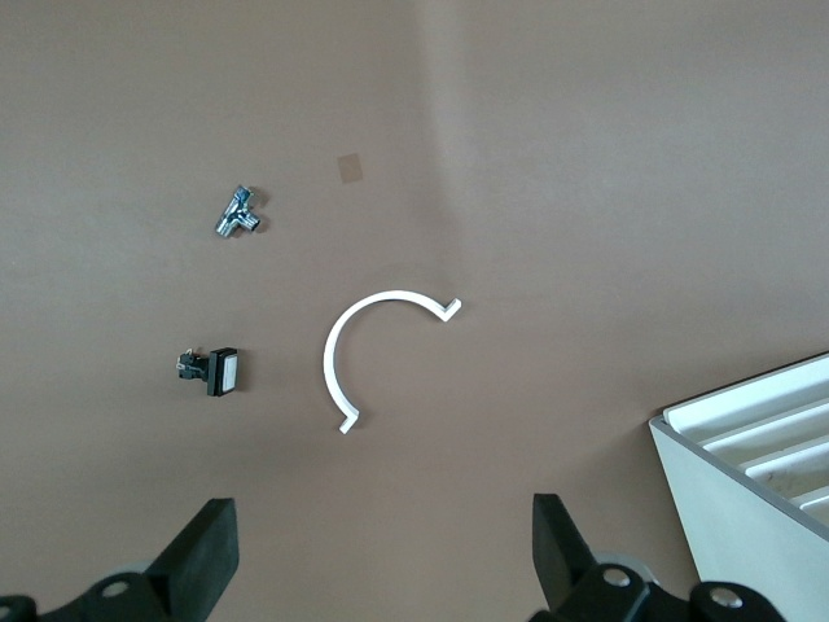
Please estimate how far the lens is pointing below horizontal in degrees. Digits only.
85
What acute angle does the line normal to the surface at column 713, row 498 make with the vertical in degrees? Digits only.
90
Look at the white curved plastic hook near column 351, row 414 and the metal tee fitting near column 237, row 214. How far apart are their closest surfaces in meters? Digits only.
0.139
